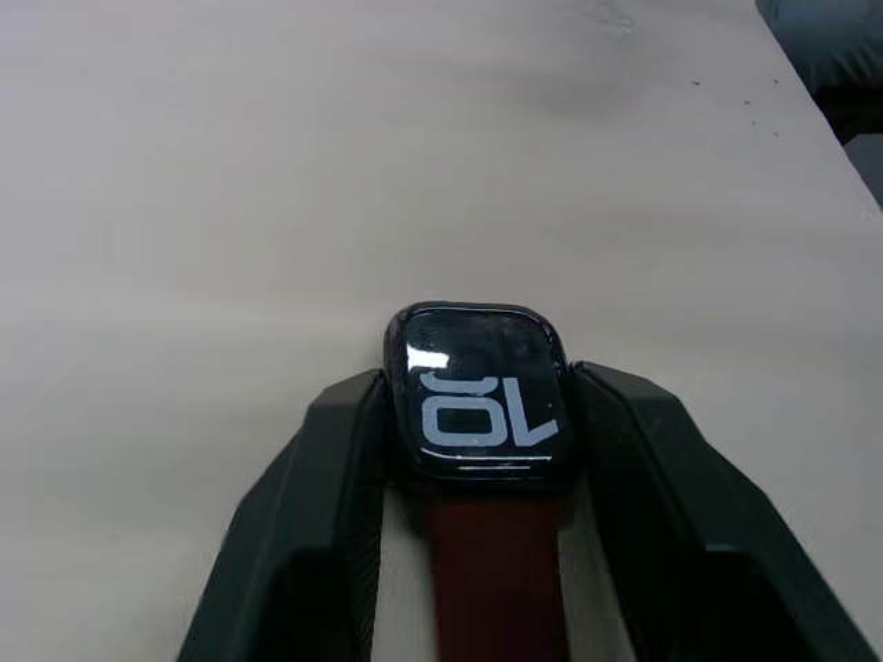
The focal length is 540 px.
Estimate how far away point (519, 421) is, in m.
0.090
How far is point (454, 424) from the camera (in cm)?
8.8
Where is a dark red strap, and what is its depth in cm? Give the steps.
Position in the image: (494, 548)
Opposite edges: (433, 585), (558, 577)
Size in the image = sqrt((558 - 433)^2 + (585 - 577)^2) = 125 px
True size ≈ 1.9 cm
Depth = focal length * true size / size in the image = 540 * 1.9 / 125 = 8.2 cm
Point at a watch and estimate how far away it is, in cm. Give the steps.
Position in the image: (486, 448)
Opposite edges: (404, 488), (577, 475)
Size in the image = sqrt((577 - 404)^2 + (488 - 475)^2) = 173 px
True size ≈ 2.8 cm
Depth = focal length * true size / size in the image = 540 * 2.8 / 173 = 8.7 cm
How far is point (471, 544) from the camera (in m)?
0.084
